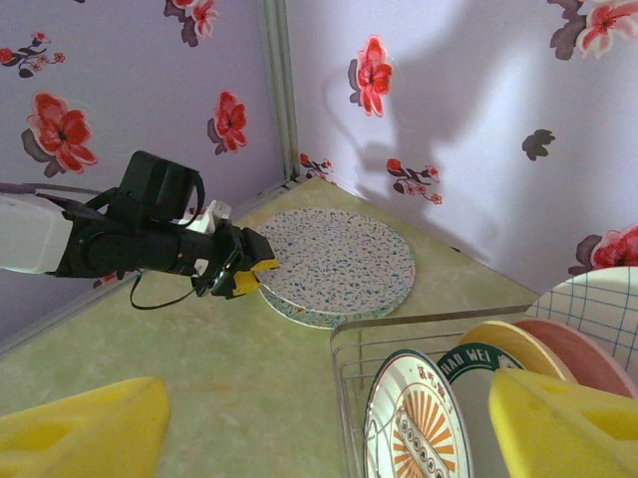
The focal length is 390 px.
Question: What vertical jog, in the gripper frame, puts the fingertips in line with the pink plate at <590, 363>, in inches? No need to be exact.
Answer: The TCP, moving up or down in gripper coordinates to center on the pink plate at <590, 363>, needs to go 5 inches down.

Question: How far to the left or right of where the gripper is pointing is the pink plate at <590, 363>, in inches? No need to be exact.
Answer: For the fingers to line up with the pink plate at <590, 363>, the hand should shift 8 inches right.

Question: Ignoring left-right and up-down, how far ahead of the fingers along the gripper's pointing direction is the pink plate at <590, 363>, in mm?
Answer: To be level with the pink plate at <590, 363>, the gripper must still advance 145 millimetres.

